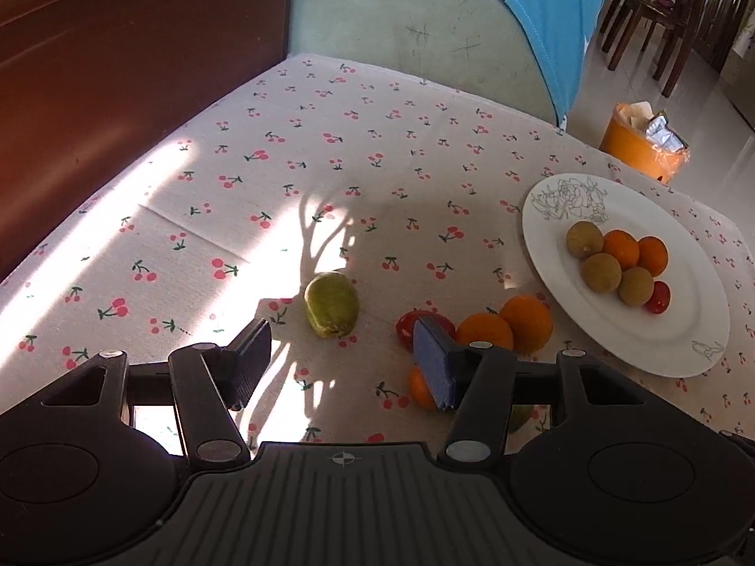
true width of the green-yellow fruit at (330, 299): 28 mm
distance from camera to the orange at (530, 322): 212 mm
